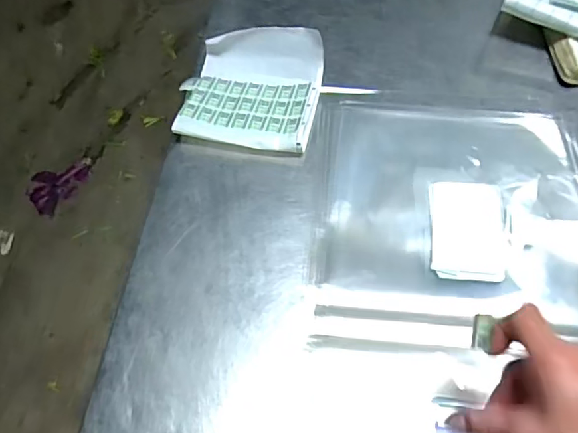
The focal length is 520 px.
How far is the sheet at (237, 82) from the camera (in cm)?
60.5
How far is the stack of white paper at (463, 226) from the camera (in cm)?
50.2
